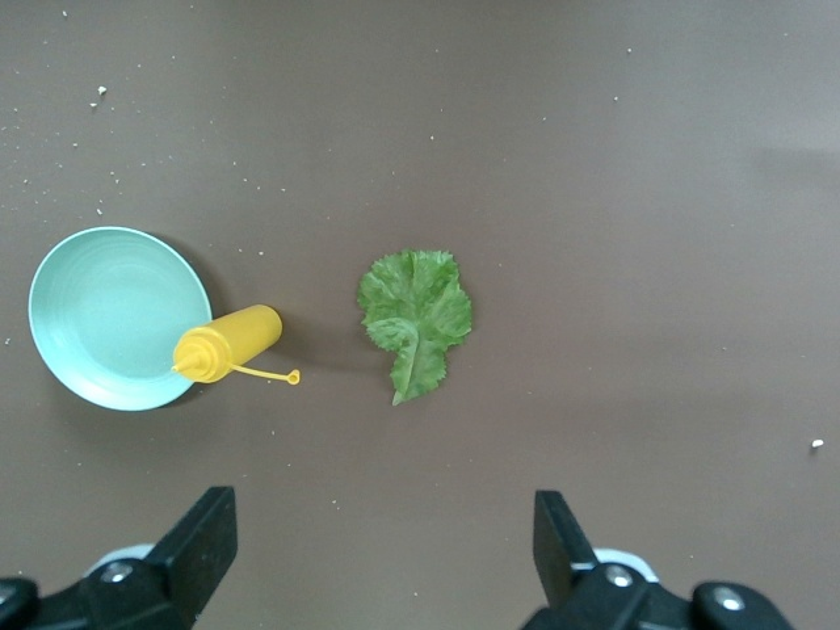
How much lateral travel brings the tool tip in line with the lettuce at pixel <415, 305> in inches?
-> 0.2 in to the right
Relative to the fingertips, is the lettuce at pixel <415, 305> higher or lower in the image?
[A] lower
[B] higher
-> B
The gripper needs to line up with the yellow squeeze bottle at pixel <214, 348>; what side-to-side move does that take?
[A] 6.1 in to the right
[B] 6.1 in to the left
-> B
